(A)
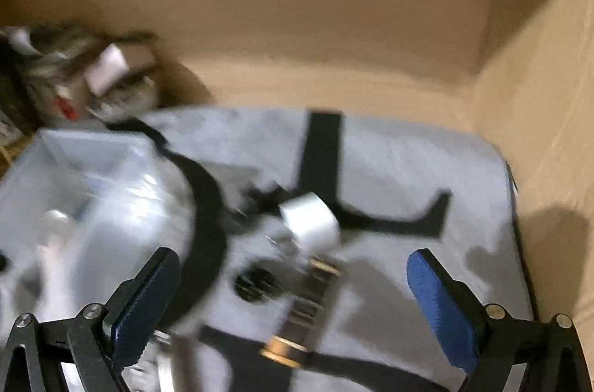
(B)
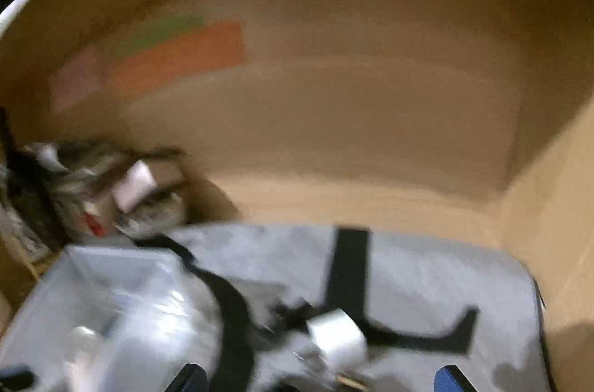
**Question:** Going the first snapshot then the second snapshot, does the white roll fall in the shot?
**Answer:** yes

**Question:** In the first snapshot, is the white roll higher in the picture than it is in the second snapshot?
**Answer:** yes

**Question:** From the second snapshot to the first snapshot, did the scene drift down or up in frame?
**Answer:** up

